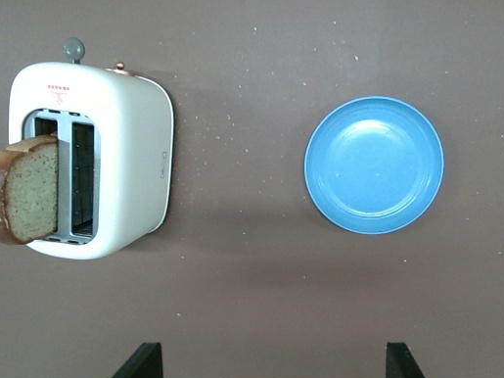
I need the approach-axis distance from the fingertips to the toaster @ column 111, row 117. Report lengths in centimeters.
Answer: Approximately 25.7 centimeters.
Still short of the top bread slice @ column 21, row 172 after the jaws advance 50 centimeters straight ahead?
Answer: no
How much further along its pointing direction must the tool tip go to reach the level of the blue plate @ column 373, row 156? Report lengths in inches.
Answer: Around 15.9 inches to go.
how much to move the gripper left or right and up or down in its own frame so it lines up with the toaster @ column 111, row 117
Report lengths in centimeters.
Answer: It's 19.5 centimeters to the left and 13.8 centimeters up in the gripper's frame.
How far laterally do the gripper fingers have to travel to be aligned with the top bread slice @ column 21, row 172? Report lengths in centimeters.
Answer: From here, 26.5 centimeters to the left.
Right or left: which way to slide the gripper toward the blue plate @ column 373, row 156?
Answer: Right!
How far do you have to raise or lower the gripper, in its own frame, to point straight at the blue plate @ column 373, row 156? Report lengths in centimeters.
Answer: Go 10.2 centimeters up.
